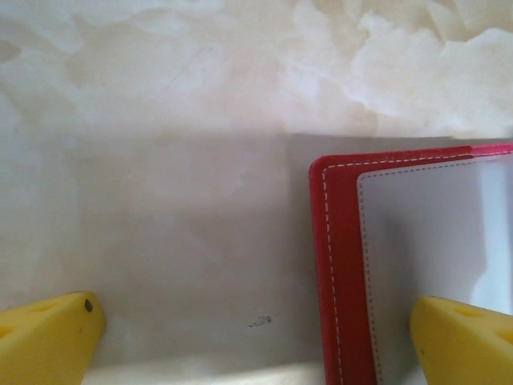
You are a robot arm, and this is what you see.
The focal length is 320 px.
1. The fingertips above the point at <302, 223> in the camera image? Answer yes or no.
No.
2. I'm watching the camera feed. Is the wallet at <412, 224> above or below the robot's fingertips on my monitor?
Above.
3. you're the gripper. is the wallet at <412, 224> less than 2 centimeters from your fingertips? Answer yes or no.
No.
